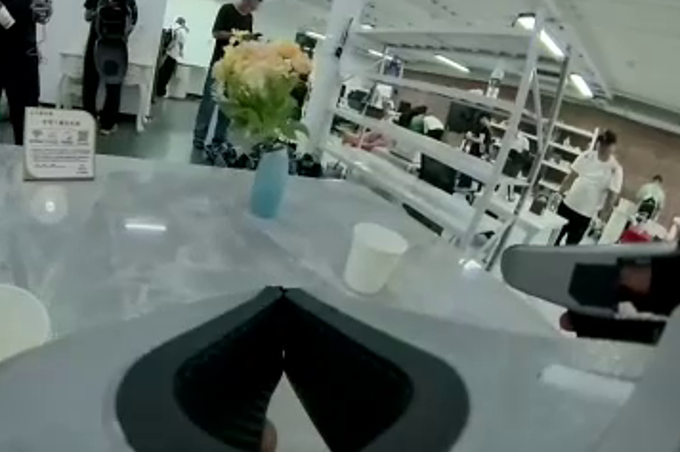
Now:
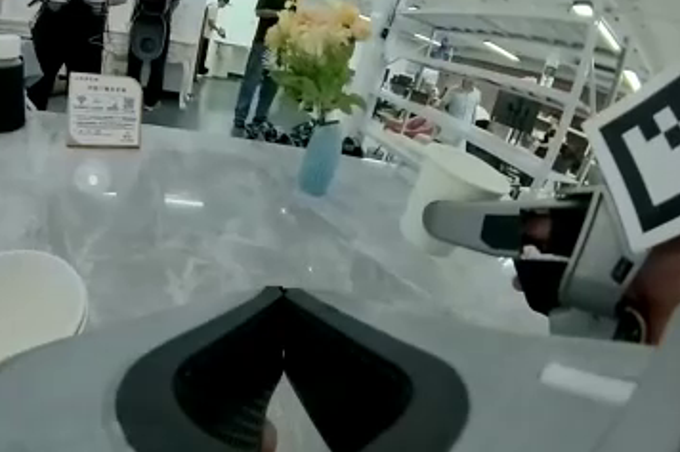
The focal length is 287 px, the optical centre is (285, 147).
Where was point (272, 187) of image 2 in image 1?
[224, 212]
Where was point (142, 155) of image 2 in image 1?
[97, 186]
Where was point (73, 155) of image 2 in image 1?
[31, 188]
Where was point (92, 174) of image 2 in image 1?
[51, 206]
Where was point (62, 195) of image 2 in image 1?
[22, 228]
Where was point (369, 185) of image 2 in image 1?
[321, 204]
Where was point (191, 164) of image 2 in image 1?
[146, 193]
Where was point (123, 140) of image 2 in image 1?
[78, 172]
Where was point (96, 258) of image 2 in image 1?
[57, 289]
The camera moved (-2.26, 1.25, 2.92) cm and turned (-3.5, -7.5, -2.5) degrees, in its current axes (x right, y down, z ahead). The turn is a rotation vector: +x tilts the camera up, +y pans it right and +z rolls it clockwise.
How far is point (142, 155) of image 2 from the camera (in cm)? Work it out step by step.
Match in image 1: (97, 186)
Lens distortion: too large to triangulate
Estimated depth ≈ 44.4 cm
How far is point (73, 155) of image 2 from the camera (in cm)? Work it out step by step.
Match in image 1: (31, 188)
Lens distortion: too large to triangulate
Estimated depth ≈ 38.5 cm
